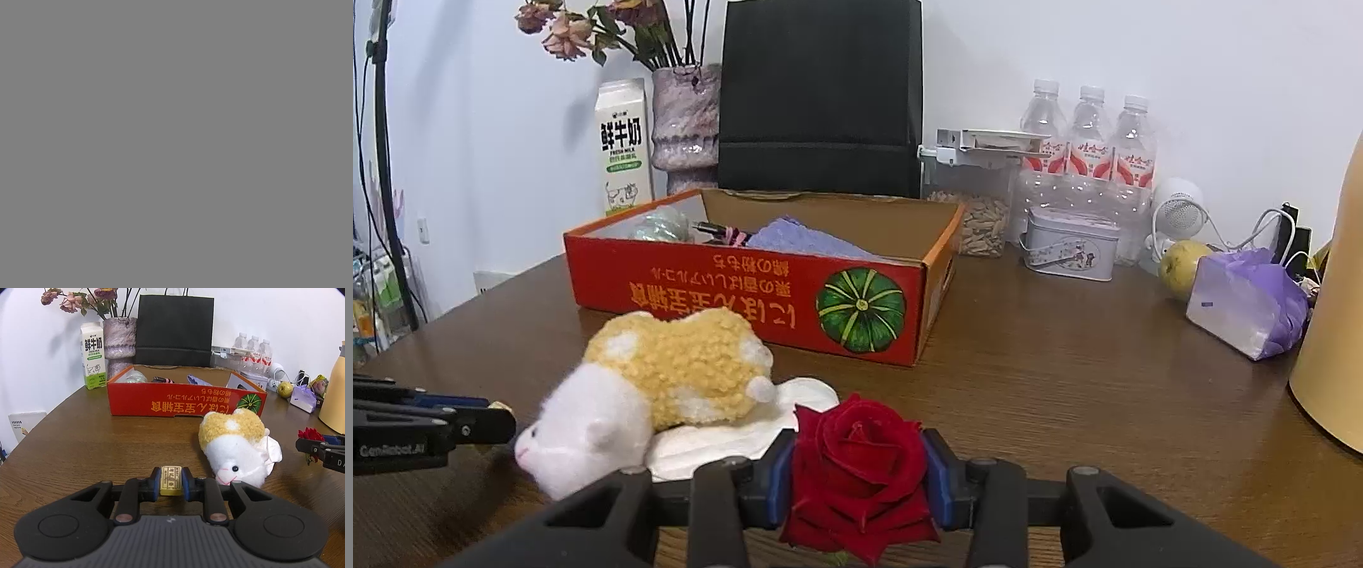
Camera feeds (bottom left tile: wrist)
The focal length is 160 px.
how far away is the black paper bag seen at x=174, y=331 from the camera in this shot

Looks like 45.7 centimetres.

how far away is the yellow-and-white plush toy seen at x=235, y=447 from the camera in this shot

Looks like 16.6 centimetres.

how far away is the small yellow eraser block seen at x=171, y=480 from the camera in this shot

Looks like 13.3 centimetres.

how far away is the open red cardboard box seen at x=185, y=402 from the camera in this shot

Looks like 30.1 centimetres.

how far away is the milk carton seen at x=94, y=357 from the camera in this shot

Looks like 43.9 centimetres.

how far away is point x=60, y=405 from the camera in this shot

Looks like 37.0 centimetres.

